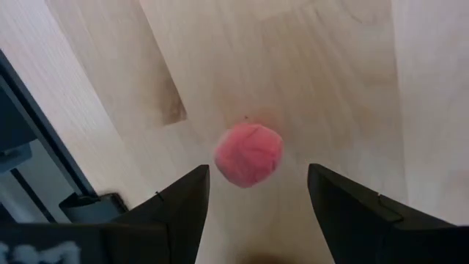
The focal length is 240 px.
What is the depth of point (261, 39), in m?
0.097
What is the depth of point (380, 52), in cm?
9.0
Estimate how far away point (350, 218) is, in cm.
7.2
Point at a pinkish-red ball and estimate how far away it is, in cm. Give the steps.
Pixel: (250, 149)
Opposite edges: (233, 183), (262, 126)
Apparent size = √((262 − 233)² + (183 − 126)²) = 64 px
True size ≈ 2.9 cm
Distance from the camera = focal length × true size ÷ apparent size = 240 × 2.9 ÷ 64 = 10.9 cm
